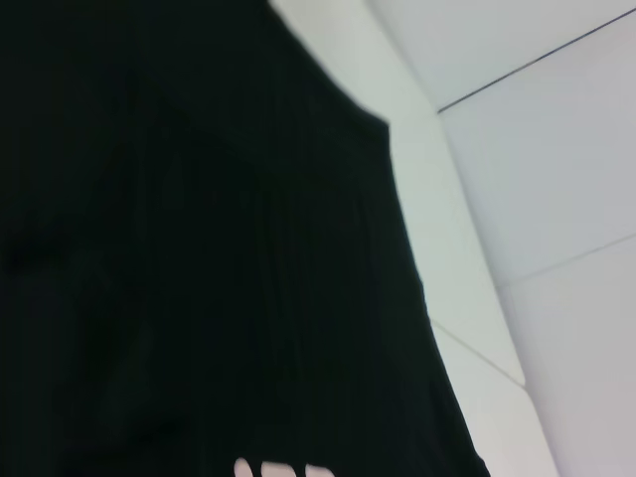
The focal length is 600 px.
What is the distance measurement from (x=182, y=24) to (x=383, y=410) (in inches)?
12.12

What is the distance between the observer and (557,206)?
94.8 cm

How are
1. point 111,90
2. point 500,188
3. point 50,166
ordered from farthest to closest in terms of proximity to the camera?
point 500,188 > point 111,90 > point 50,166

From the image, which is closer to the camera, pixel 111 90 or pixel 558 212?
pixel 111 90

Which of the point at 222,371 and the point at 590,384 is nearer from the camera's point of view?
the point at 222,371

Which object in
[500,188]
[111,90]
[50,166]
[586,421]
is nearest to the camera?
[50,166]

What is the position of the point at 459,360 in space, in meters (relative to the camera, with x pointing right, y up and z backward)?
(0.161, -0.129, -0.658)

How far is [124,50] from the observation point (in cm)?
34.7

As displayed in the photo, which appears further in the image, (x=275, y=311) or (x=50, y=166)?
(x=275, y=311)

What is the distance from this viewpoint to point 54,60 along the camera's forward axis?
0.293m

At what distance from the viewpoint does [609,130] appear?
0.939 m

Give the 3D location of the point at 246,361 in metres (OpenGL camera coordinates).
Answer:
(-0.035, -0.065, -0.327)

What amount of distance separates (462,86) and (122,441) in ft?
3.218

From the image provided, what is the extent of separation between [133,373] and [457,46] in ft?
2.998

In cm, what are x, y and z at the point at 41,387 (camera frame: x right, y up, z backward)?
(-9.6, -5.2, -21.7)

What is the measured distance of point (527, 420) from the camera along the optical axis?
0.796 m

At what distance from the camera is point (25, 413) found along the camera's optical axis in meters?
0.206

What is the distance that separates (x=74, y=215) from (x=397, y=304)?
348 millimetres

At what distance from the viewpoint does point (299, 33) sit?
63.4cm

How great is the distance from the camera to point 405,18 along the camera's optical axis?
97.8 centimetres

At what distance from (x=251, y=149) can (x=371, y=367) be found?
0.185 meters

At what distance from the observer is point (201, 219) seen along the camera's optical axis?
34.4cm

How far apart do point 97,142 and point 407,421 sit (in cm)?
31.3
